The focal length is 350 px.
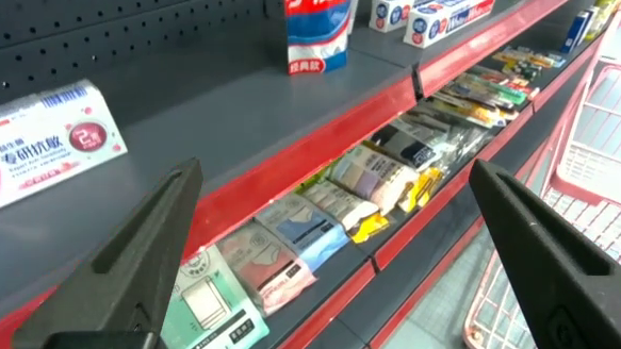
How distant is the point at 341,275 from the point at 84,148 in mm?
527

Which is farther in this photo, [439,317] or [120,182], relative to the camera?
[439,317]

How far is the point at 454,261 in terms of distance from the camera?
129.0cm

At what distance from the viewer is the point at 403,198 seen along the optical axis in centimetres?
81.5

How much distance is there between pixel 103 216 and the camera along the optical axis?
27.3 centimetres

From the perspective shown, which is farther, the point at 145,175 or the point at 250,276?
the point at 250,276

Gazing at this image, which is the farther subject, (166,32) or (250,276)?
(250,276)

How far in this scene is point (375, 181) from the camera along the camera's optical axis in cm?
81.4

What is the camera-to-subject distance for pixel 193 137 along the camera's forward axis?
34.5 centimetres

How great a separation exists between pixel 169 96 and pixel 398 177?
0.542 meters

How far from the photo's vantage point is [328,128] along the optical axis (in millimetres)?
358

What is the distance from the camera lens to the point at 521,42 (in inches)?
58.02

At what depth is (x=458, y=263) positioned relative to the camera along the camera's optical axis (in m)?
1.287

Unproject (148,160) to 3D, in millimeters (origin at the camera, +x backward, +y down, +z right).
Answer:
(-322, -13, -150)

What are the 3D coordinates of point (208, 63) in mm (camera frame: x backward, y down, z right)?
(-481, -151, -140)

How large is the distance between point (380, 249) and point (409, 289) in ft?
1.420

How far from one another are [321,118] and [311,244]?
0.399 meters

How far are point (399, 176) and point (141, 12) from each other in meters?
0.586

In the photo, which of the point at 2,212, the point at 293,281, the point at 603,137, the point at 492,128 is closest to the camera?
the point at 2,212

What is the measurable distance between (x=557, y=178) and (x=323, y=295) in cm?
47.0

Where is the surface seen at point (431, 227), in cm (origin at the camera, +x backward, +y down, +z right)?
(-125.8, 19.3, 43.7)

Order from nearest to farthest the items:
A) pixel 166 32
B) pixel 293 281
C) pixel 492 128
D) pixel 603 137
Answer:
pixel 166 32 < pixel 293 281 < pixel 492 128 < pixel 603 137

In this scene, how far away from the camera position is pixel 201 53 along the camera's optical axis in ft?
1.672
